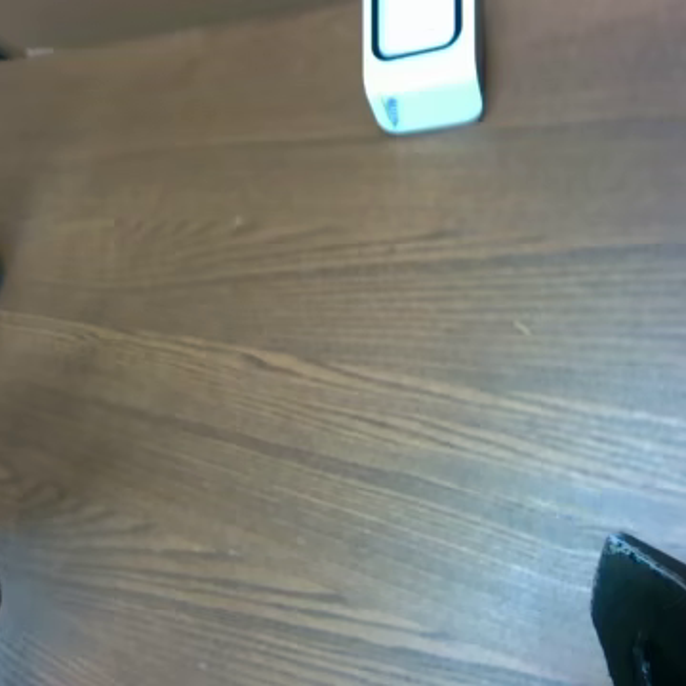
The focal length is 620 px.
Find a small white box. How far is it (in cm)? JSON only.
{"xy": [422, 39], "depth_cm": 47.8}
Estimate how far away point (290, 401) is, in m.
0.502
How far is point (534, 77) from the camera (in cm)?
50.1
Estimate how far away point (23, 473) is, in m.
0.610
